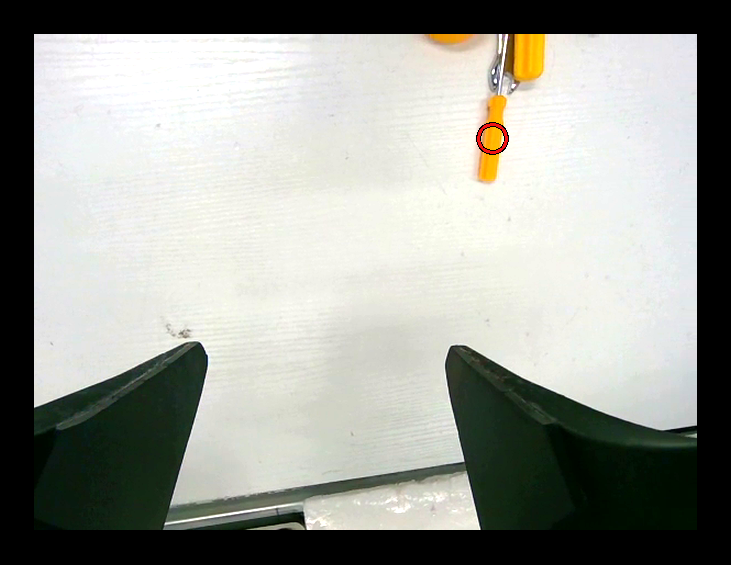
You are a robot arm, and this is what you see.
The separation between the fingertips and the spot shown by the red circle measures 19.5 cm.
